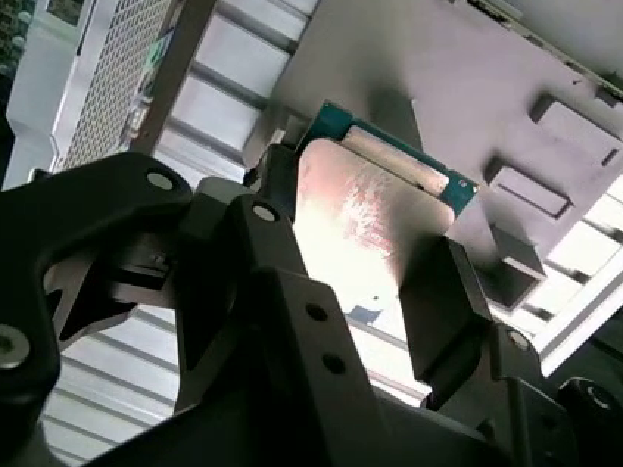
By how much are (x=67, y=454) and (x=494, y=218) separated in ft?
1.447

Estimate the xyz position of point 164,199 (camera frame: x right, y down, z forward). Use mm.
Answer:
(-27, -6, 106)

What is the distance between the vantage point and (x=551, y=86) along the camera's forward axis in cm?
34.9

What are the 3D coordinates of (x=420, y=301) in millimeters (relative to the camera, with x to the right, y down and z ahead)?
(28, 18, 152)

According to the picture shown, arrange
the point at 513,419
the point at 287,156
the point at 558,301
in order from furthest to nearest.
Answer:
the point at 558,301 > the point at 287,156 > the point at 513,419

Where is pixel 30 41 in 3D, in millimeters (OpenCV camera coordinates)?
(-90, -61, 189)

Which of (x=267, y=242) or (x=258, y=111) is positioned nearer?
(x=267, y=242)

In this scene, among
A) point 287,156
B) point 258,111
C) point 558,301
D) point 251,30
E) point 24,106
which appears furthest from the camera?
point 558,301

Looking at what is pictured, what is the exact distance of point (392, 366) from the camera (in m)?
0.472

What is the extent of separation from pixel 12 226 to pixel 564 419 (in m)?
0.092

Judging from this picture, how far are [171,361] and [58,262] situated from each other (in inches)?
16.48

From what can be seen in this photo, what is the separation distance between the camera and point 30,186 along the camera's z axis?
0.093 meters

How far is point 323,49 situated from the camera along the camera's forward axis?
34.7 centimetres

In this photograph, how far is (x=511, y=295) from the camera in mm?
387

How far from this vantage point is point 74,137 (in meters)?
0.236

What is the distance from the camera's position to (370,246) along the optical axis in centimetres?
15.6

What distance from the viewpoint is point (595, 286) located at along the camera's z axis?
423 mm

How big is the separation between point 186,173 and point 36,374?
342 millimetres

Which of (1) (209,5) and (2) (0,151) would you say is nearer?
(1) (209,5)

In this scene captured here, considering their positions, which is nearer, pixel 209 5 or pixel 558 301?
pixel 209 5

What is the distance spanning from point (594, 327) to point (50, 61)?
1.349 ft

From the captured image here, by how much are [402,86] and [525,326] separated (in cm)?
21.5

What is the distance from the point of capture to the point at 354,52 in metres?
0.346
